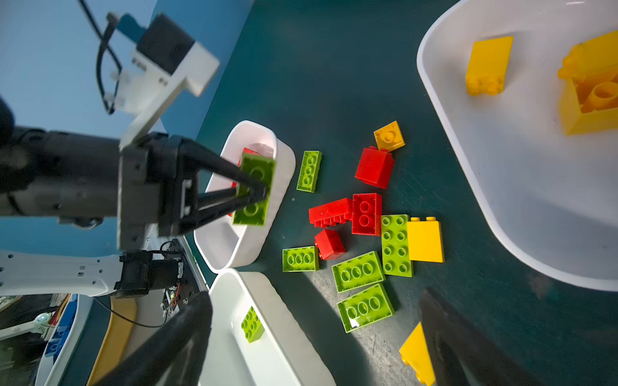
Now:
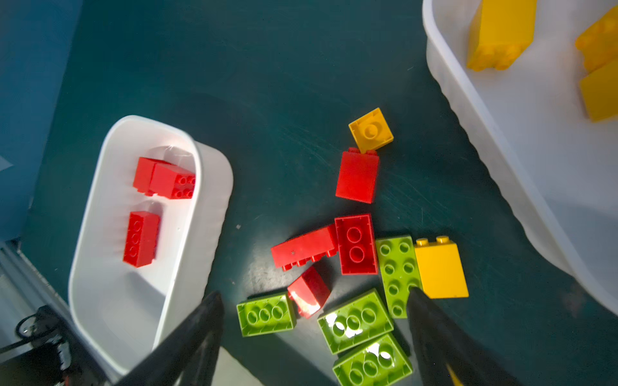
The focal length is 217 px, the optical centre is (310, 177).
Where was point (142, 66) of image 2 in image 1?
[255, 94]
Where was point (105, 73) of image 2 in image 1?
[234, 98]
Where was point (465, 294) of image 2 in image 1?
[440, 260]
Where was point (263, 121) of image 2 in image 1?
[321, 129]
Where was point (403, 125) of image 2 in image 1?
[414, 134]
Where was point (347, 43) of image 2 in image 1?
[383, 77]
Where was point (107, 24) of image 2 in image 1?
[241, 69]
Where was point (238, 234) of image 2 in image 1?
[293, 204]
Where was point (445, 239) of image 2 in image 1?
[432, 218]
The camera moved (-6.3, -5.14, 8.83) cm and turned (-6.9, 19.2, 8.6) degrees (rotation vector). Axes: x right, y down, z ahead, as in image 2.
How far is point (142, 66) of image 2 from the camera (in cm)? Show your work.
In image 1: (255, 94)
Lens distortion: small, but non-square pixels can throw off triangulation
Depth by eye ≈ 34.3 cm
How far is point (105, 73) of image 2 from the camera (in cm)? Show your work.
In image 1: (234, 98)
Lens distortion: small, but non-square pixels can throw off triangulation
Depth by eye ≈ 37.7 cm
